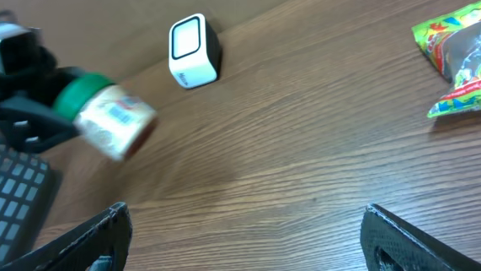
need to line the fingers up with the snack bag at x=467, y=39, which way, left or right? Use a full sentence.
The lateral correction needed for the snack bag at x=467, y=39 is to the right.
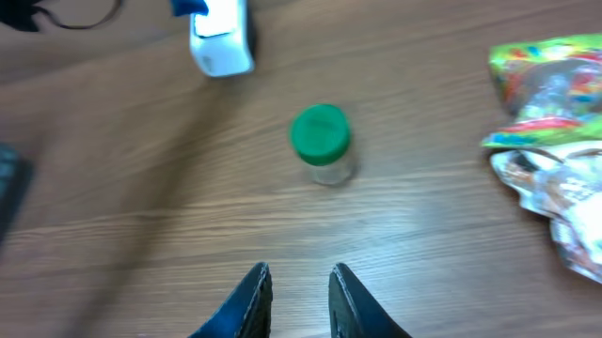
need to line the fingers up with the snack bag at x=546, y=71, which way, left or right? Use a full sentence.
The lateral correction needed for the snack bag at x=546, y=71 is to the right.
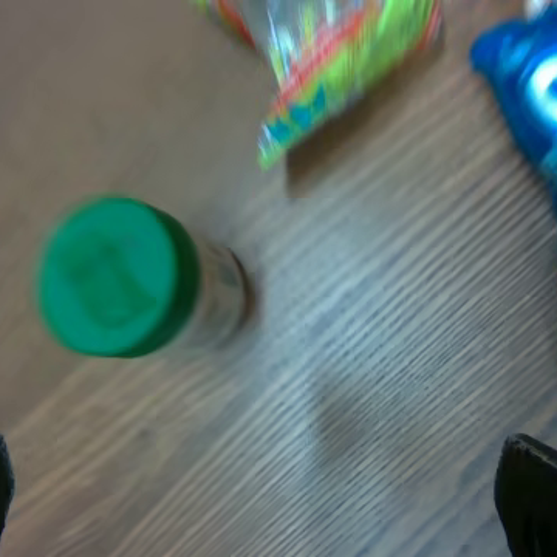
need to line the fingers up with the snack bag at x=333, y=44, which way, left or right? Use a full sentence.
The lateral correction needed for the snack bag at x=333, y=44 is to the right.
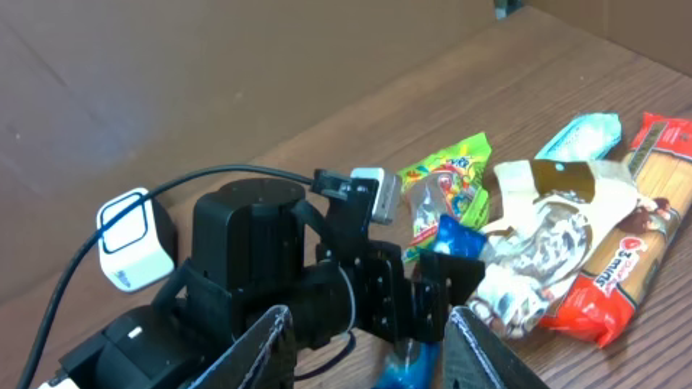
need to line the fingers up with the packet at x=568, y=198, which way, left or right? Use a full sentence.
The lateral correction needed for the packet at x=568, y=198 is to the right.
